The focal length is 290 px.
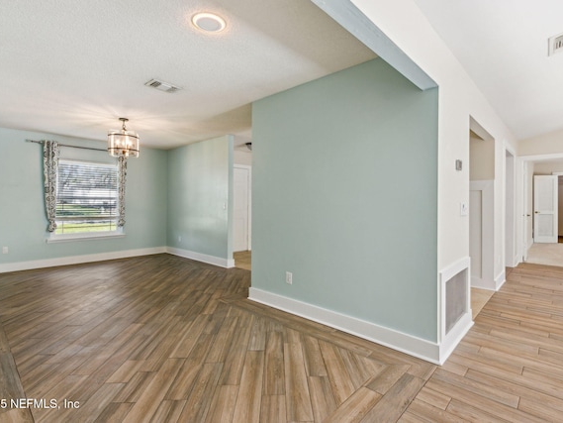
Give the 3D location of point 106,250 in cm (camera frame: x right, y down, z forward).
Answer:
(-361, 80, 602)

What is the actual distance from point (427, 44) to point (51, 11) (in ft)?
8.23

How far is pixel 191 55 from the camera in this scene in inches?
96.2

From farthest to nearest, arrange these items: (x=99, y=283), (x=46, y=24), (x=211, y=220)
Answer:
(x=211, y=220)
(x=99, y=283)
(x=46, y=24)

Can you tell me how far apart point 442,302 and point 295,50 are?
7.62 ft

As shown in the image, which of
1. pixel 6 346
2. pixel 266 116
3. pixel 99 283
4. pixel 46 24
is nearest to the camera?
pixel 46 24

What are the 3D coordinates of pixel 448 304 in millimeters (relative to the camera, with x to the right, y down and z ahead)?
(1392, 773, 2363)

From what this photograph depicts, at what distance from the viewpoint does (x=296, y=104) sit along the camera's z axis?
3.09 metres

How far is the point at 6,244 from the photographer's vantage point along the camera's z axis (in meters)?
4.93

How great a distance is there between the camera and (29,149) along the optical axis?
5112mm

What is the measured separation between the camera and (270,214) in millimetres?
3400

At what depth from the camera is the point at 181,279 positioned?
4508mm

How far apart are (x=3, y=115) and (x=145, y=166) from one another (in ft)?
8.31

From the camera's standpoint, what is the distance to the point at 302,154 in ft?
9.98

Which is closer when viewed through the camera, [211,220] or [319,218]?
[319,218]

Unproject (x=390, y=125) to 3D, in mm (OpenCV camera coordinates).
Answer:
(914, -721, 2390)

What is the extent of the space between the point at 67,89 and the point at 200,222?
3214 mm

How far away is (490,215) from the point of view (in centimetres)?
370

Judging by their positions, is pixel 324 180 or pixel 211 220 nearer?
pixel 324 180

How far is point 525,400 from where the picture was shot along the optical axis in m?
1.73

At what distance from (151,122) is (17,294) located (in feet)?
9.46

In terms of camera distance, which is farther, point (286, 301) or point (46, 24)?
point (286, 301)

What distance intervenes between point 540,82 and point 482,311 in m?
2.60
